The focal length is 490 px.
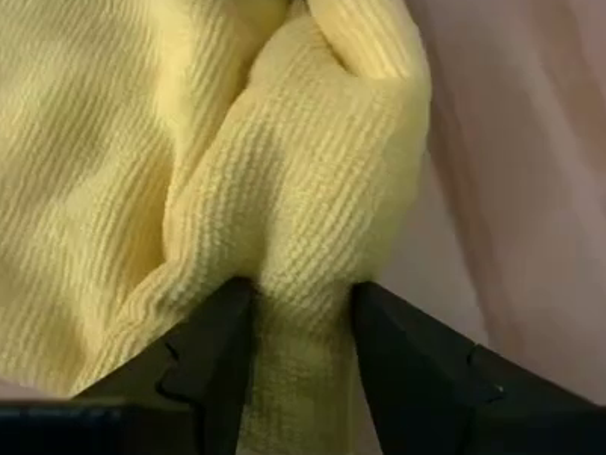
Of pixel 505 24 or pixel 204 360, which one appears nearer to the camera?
pixel 204 360

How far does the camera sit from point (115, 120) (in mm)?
114

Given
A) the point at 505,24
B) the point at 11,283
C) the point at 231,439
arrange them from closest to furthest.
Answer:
the point at 231,439 → the point at 11,283 → the point at 505,24

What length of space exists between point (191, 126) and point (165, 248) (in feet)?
0.090

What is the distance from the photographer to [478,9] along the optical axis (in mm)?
138

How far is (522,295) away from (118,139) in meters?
0.101

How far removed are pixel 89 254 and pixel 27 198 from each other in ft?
0.072

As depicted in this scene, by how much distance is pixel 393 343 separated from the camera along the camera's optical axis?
0.272ft

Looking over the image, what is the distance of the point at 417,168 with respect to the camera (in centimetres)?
10.7

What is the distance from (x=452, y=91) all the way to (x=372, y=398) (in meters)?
0.081

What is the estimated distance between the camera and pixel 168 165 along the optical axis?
0.358 ft

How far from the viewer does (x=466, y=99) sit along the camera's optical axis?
0.426 feet

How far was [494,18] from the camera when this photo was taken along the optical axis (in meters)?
0.138

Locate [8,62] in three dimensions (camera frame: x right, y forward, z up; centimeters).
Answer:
(-7.4, 11.6, 4.1)

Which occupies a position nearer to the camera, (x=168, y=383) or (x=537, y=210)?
(x=168, y=383)

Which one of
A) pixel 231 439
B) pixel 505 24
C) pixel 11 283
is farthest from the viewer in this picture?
pixel 505 24

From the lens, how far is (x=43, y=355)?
99mm

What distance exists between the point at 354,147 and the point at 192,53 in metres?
0.043

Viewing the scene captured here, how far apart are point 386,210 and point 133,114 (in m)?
0.064

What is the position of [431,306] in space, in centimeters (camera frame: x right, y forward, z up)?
(2.9, 11.3, -1.8)

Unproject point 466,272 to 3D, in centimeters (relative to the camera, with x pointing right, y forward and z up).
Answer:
(3.7, 11.7, -1.0)

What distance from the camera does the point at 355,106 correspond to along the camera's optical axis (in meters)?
0.103

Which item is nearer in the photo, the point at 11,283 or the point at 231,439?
the point at 231,439
